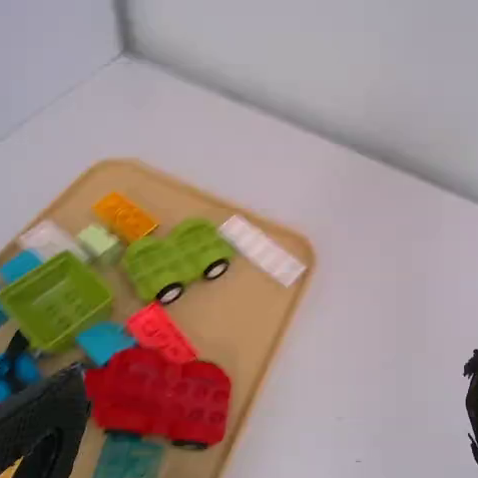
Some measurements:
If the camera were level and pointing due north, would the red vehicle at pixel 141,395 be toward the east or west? West.
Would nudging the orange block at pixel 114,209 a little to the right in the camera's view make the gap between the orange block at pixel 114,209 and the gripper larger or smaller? Smaller.
